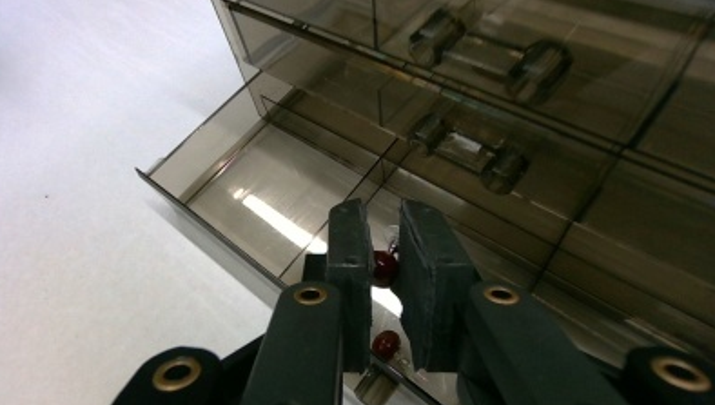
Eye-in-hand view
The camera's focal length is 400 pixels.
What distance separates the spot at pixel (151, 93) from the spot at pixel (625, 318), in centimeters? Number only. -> 26.3
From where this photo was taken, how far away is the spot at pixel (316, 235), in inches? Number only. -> 6.6
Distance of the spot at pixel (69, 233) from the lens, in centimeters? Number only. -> 18.5
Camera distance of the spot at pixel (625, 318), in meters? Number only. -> 0.137
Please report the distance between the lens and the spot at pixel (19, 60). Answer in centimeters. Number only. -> 27.7
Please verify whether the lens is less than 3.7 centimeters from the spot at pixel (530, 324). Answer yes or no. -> No.
